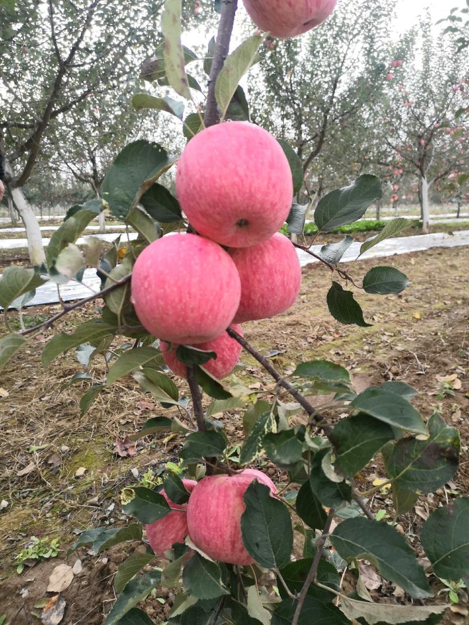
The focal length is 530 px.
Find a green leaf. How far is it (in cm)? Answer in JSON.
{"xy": [382, 553], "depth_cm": 36.5}
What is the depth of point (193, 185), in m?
0.367
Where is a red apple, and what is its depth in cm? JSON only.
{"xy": [234, 184], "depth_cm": 36.2}
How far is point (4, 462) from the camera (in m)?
1.305
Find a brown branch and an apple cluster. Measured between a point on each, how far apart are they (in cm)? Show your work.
Brown branch: pixel (77, 305), depth ≈ 39.5 cm
Apple cluster: pixel (221, 248), depth ≈ 39.2 cm
Offset in the image plane ≈ 11.6 cm
Depth offset = 39.5 − 39.2 = 0.3 cm
Straight-line distance = √(offset in the image plane² + depth offset²) = √(11.6² + 0.3²) = 11.6 cm
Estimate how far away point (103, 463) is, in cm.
128.8
